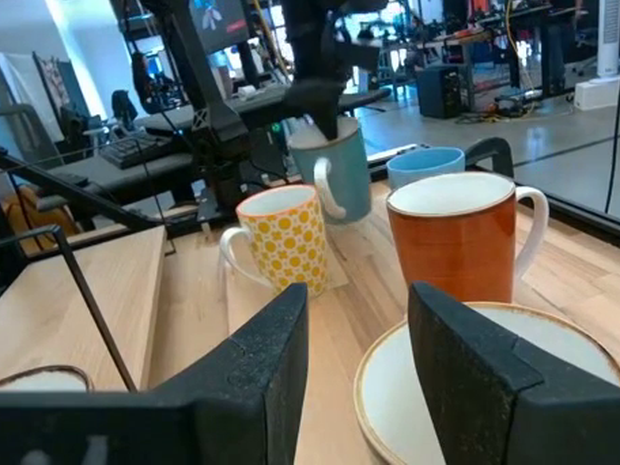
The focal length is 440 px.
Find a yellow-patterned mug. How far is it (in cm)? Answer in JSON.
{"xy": [280, 227], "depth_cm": 42.1}
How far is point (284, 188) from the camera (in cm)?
48.6
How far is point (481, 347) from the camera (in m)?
0.072
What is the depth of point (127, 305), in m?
0.443
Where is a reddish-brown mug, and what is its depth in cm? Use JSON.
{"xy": [450, 208], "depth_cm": 30.8}
